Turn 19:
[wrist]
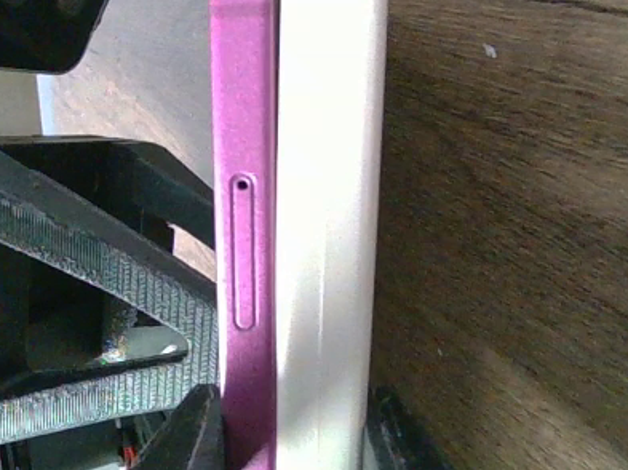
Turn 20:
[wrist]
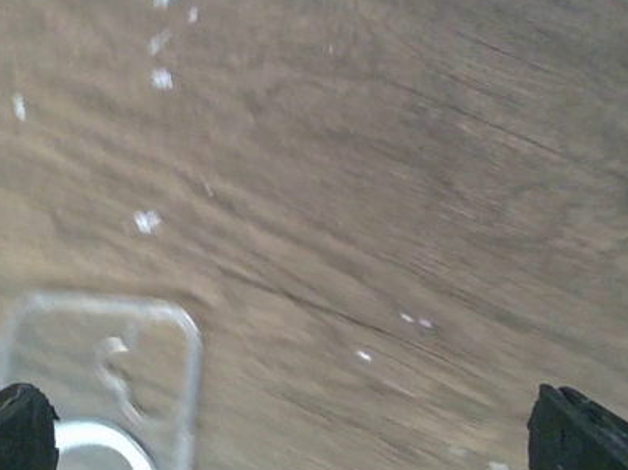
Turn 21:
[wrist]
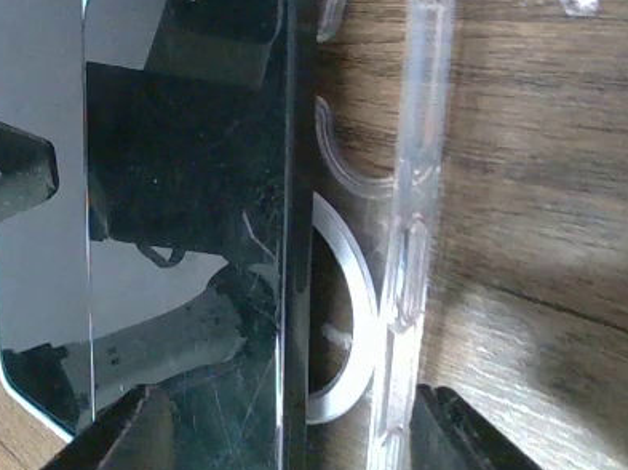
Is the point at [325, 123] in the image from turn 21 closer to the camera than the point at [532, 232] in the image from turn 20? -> yes
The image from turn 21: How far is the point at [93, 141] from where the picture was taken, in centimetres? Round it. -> 16
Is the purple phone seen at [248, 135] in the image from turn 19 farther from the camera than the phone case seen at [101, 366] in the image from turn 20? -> no
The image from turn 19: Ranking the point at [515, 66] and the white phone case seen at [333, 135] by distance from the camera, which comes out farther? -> point at [515, 66]
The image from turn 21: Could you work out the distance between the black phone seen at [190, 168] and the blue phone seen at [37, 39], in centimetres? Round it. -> 9
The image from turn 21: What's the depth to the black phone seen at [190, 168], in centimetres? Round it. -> 13
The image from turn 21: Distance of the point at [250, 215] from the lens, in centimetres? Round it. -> 12
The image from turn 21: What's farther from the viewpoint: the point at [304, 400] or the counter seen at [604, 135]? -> point at [304, 400]
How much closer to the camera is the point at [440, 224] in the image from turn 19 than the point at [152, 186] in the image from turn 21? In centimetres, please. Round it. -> 2
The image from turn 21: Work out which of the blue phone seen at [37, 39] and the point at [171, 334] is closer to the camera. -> point at [171, 334]
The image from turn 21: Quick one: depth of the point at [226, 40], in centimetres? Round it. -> 12
